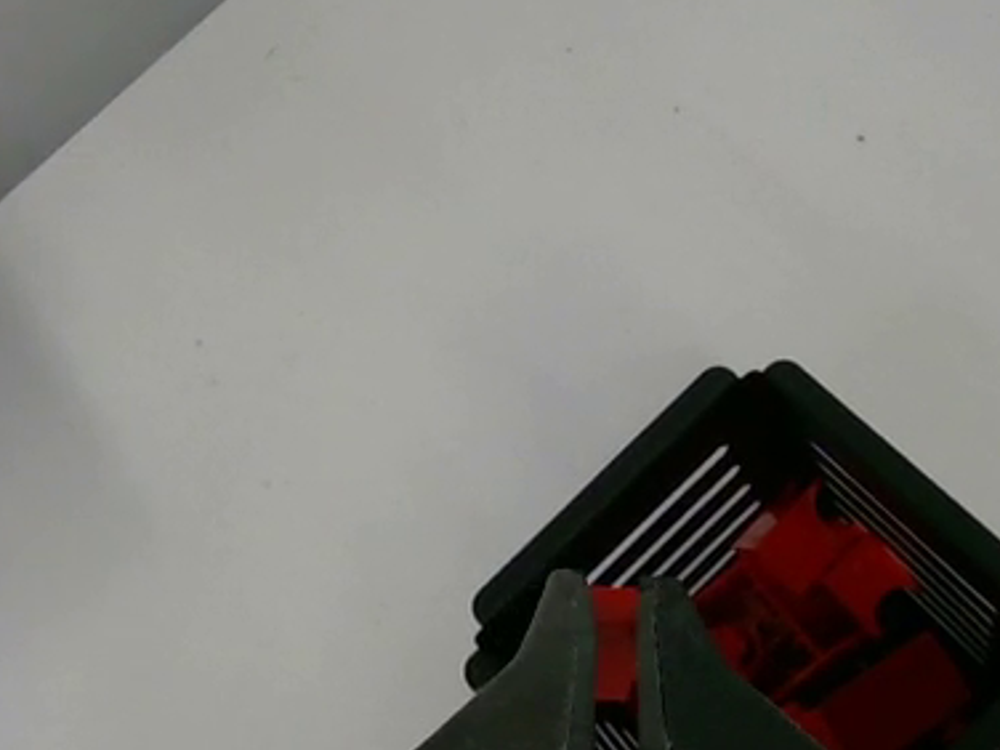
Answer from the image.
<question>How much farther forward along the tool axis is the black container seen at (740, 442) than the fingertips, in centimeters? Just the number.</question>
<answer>6.4</answer>
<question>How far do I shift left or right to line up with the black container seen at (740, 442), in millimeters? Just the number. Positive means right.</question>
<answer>25</answer>
